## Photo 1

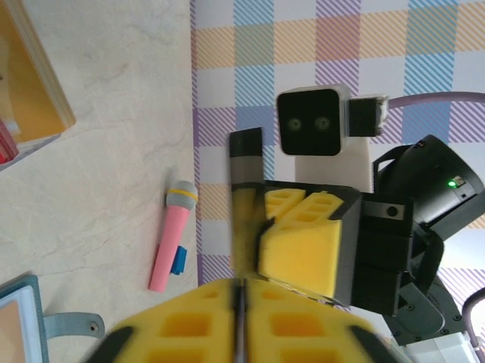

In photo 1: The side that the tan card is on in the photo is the left.
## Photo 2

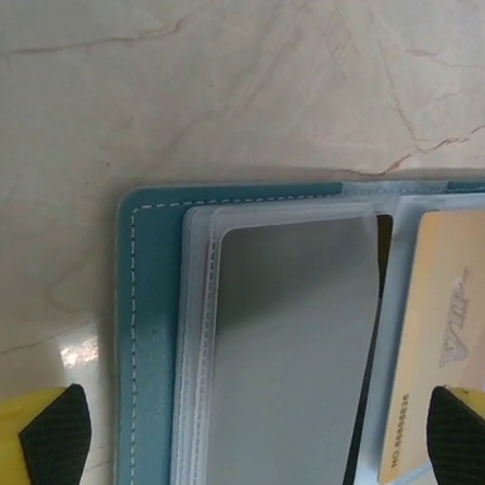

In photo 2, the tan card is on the right.
